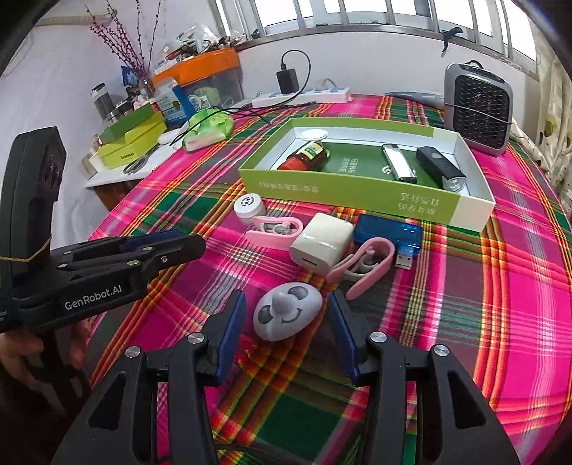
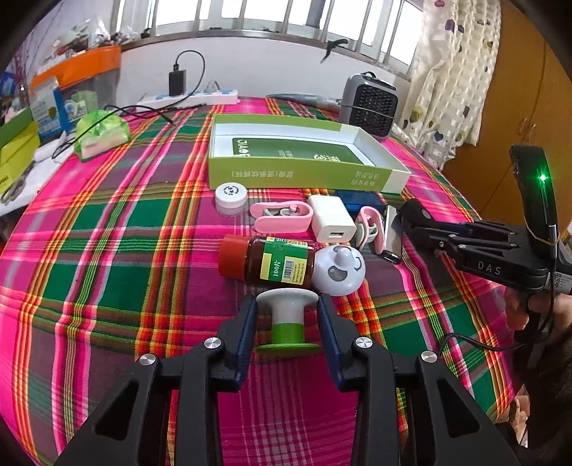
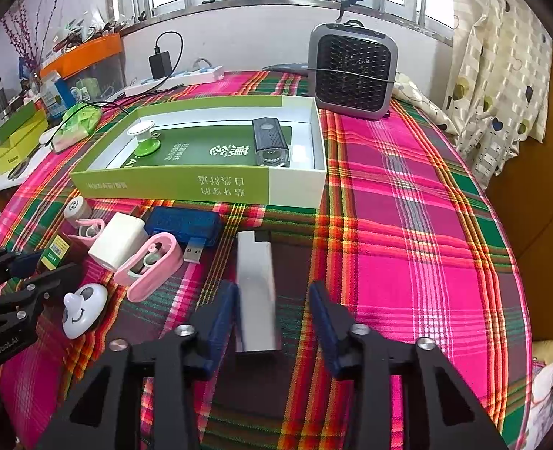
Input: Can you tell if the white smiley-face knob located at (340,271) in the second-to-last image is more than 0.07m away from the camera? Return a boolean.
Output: True
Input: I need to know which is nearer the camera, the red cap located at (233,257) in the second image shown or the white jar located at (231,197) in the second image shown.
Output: The red cap
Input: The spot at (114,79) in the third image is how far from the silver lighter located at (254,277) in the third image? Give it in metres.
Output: 0.794m
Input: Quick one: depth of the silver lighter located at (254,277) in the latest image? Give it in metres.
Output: 0.121m
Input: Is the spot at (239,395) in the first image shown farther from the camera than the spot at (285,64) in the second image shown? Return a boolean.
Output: False
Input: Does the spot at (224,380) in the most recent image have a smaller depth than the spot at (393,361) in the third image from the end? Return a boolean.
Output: False
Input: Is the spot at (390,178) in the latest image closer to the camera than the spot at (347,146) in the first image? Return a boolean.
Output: True
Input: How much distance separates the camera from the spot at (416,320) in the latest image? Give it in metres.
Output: 0.110m
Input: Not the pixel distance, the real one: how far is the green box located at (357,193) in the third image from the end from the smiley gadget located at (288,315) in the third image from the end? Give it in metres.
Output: 0.113m
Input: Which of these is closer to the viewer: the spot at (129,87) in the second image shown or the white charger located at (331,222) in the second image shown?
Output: The white charger located at (331,222) in the second image shown
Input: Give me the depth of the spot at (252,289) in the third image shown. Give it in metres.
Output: 0.116m
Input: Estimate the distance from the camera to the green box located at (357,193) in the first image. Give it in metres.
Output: 0.172m
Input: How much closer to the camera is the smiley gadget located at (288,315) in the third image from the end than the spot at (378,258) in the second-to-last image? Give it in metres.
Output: 0.061m
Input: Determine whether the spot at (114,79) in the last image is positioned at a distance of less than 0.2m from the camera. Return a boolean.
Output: False
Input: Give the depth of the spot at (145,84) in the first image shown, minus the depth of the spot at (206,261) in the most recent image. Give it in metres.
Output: 0.427m
